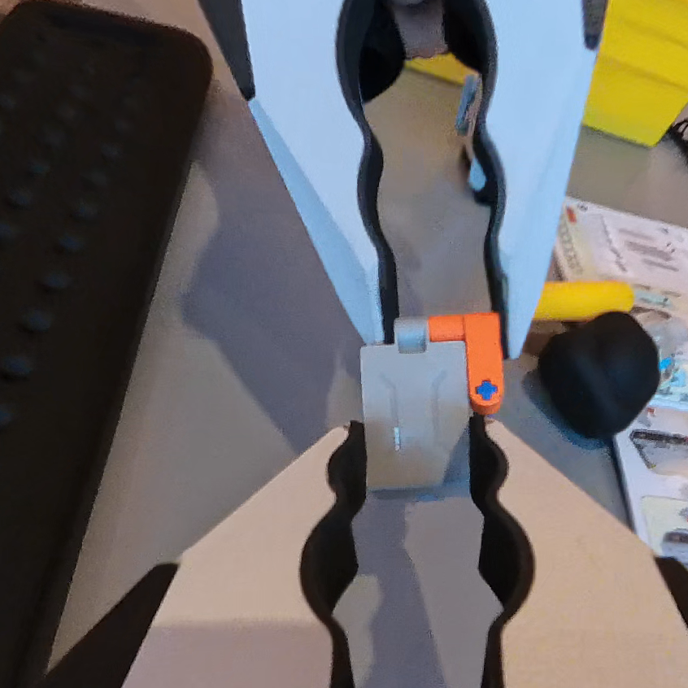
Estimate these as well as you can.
Query: how far away is the point at (344, 279) from the camera in this shot
Result: 6.2 in.
Query: Is the point at (566, 252) nearer to the camera than the point at (678, 677), or the other way round?
Result: The point at (678, 677).
Query: How far away does the point at (193, 114) sit from the point where this was shot?
Result: 15.0 in.
Query: Which is closer to the camera if you compare the point at (624, 454) and the point at (177, 500)?
Result: The point at (177, 500).
